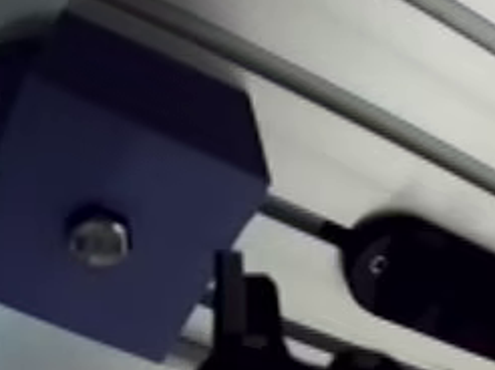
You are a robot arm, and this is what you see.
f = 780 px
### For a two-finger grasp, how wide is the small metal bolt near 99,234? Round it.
2 cm

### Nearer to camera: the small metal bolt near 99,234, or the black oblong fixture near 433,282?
the small metal bolt

